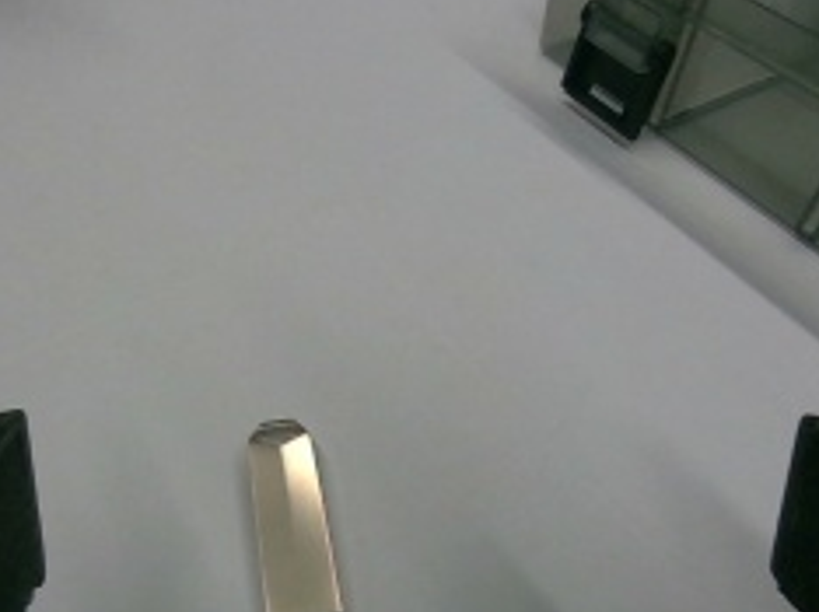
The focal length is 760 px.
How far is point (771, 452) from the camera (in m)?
0.142
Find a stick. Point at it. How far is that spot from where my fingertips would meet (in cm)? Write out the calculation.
Where the fingertips would meet: at (401, 434), depth: about 11.2 cm
Stick: at (295, 526), depth: about 13.2 cm
Ahead = object depth - fingertip depth = 13.2 - 11.2 = 2.0 cm
Right of the fingertips: about -1.7 cm
Down from the fingertips: about 1.7 cm
Total distance = sqrt(ahead^2 + right^2 + down^2) = sqrt(2.0^2 + (-1.7)^2 + 1.7^2) = 3.1 cm
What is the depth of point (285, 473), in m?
0.137
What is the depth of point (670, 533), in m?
0.133
